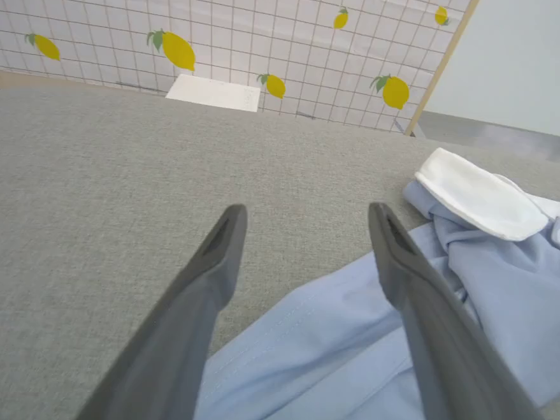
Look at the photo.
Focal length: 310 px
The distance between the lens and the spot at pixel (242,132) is 33 cm.
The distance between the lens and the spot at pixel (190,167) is 28 cm.
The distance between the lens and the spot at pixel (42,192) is 24 cm.
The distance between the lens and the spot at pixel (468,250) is 21 cm.
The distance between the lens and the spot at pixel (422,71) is 78 cm.
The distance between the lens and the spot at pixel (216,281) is 8 cm.
